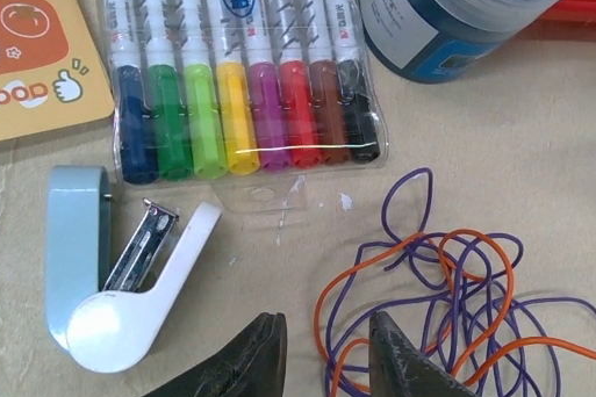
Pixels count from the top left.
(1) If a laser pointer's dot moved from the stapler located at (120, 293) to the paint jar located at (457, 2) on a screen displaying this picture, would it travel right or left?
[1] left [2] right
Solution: 2
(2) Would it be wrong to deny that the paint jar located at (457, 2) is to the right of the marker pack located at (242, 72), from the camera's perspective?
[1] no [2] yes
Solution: 2
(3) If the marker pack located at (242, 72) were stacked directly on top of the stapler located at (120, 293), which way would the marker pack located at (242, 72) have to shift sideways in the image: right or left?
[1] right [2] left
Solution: 2
